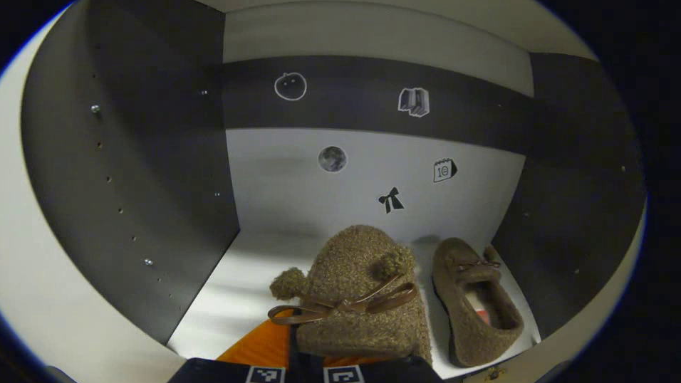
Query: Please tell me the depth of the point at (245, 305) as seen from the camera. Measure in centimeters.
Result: It's 23.3 cm away.
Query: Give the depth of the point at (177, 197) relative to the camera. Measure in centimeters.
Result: It's about 19.9 cm away.
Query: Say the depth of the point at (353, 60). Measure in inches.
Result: Around 10.0 in.
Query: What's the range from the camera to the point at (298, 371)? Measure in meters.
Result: The point at (298, 371) sits about 0.065 m away.
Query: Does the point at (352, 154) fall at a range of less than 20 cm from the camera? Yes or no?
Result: no
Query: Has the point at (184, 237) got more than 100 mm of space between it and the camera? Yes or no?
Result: yes
